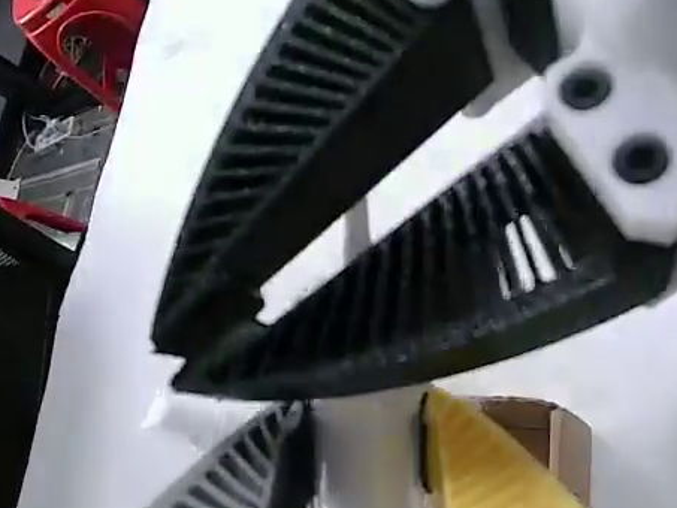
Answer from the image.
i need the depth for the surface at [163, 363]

19.4 inches

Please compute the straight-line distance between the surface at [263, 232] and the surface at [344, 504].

2.0 inches

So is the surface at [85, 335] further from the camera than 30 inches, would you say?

no

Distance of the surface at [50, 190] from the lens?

84.0 inches

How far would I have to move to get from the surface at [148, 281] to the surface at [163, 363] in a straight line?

3.1 inches

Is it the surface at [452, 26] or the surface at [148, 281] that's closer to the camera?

the surface at [452, 26]

